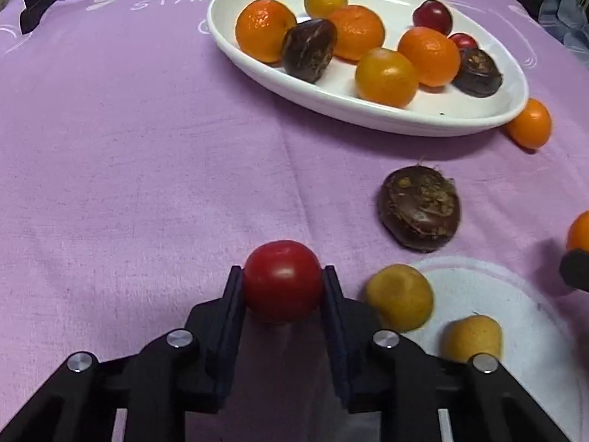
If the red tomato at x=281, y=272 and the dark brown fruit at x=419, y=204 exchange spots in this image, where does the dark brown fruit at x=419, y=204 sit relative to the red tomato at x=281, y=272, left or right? left
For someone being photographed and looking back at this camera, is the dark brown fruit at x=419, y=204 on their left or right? left
